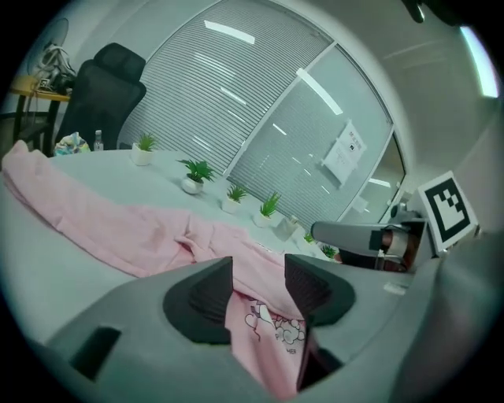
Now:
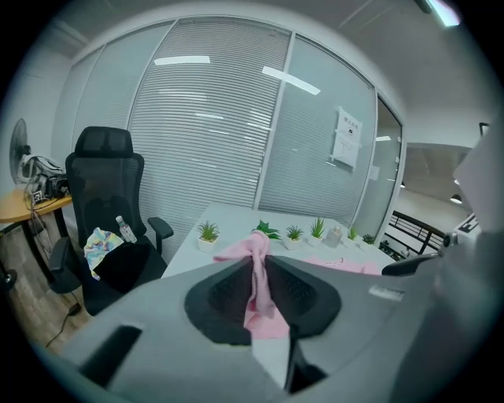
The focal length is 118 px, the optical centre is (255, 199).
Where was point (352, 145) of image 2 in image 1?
[348, 161]
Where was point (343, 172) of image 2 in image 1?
[329, 184]
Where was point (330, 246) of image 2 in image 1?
[277, 236]
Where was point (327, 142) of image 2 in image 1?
[322, 147]
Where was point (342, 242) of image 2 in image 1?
[296, 242]
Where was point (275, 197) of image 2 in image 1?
[248, 178]
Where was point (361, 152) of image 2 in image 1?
[354, 174]
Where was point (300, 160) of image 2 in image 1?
[287, 152]
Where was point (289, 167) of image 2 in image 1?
[273, 153]
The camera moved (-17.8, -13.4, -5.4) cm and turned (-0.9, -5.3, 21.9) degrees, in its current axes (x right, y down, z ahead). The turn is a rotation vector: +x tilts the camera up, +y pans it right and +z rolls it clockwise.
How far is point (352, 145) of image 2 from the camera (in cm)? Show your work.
Match in image 1: (348, 161)
Lens distortion: too large to triangulate
Depth ≈ 84.4 cm
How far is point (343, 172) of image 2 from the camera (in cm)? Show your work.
Match in image 1: (329, 184)
Lens distortion: too large to triangulate
Depth ≈ 91.8 cm
